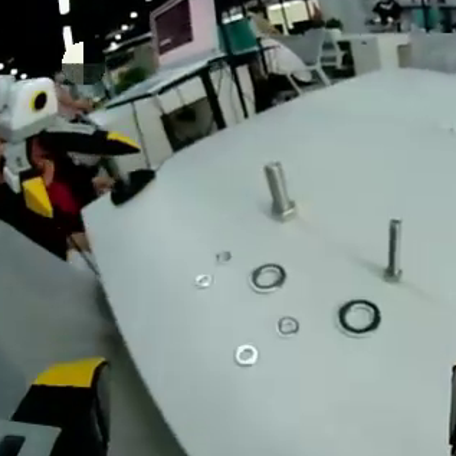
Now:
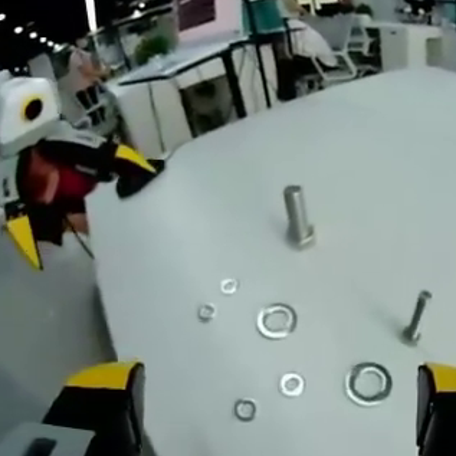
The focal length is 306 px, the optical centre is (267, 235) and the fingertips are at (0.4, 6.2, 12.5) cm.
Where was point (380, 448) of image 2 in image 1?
[375, 376]
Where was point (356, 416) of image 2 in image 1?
[348, 347]
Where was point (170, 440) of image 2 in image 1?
[176, 403]
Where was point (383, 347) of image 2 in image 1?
[368, 286]
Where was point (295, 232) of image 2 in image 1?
[278, 206]
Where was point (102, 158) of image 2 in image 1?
[96, 143]
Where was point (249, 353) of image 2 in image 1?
[244, 308]
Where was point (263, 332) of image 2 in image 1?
[256, 289]
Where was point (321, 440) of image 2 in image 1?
[320, 372]
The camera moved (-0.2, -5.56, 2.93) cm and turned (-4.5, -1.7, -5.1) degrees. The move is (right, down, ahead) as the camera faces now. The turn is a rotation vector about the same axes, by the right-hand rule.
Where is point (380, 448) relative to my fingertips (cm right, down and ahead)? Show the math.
In image 1: (375, 376)
Lens distortion: too large to triangulate
Depth ≈ 15.8 cm
Right of the camera ≈ 7.6 cm
Down from the camera ≈ 14.3 cm
Offset = (right, down, depth) − fingertips = (7.6, 14.3, 15.8) − (0.4, 6.2, 12.5) = (7.2, 8.1, 3.3) cm
Would the fingertips close on that exact spot? no
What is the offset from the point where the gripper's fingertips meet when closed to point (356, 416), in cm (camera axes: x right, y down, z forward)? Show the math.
In image 1: (348, 347)
Lens distortion: too large to triangulate
Depth ≈ 18.0 cm
Right of the camera ≈ 6.2 cm
Down from the camera ≈ 12.7 cm
Offset = (right, down, depth) − fingertips = (6.2, 12.7, 18.0) − (0.4, 6.2, 12.5) = (5.8, 6.5, 5.5) cm
Would the fingertips close on that exact spot? no
